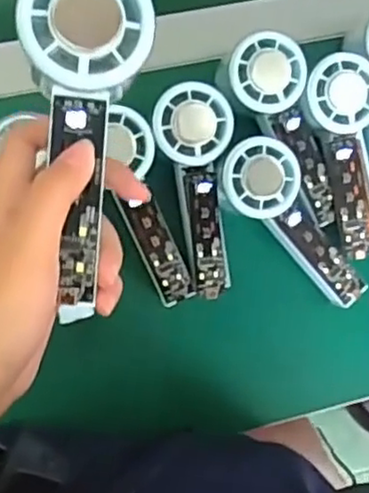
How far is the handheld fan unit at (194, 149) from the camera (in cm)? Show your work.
Opposite edges: (198, 81), (198, 295)
Real size ~ 15.7 cm
Size in pixels = 295 - 81 = 214 px
Focal length ~ 670 px
Depth = focal length * real size / size in pixels = 670 * 15.7 / 214 = 49.2 cm
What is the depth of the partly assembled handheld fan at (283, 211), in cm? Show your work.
Opposite edges: (230, 149), (367, 286)
Real size ~ 14.6 cm
Size in pixels = sqrt((367 - 230)**2 + (286 - 149)**2) = 194 px
Depth = focal length * real size / size in pixels = 670 * 14.6 / 194 = 50.4 cm
